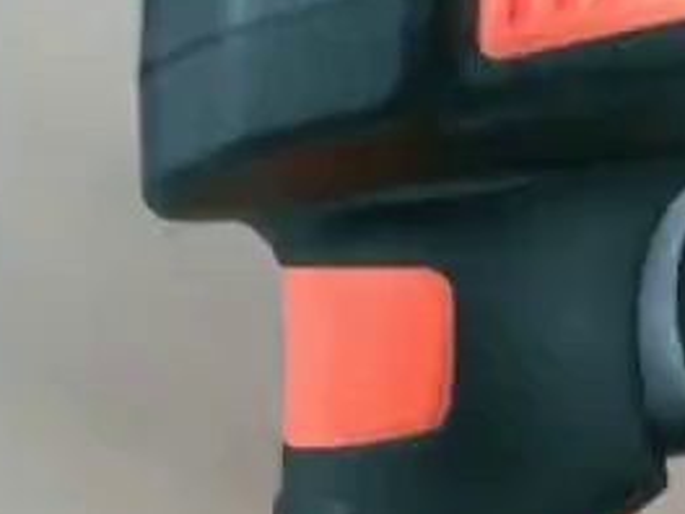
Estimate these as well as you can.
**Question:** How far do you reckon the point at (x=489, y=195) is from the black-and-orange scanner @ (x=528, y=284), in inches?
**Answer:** It's about 0.4 inches.

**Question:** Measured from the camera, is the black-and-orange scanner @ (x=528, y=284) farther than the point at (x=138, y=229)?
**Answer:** No

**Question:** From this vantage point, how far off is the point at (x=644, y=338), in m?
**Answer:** It's about 0.104 meters away.

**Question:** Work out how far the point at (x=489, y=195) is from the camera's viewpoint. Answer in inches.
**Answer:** Maybe 4.2 inches.

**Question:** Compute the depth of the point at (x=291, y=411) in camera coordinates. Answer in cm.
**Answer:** The camera is 12.0 centimeters from the point at (x=291, y=411).

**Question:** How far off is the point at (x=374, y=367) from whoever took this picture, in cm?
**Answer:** 11.3 centimeters.

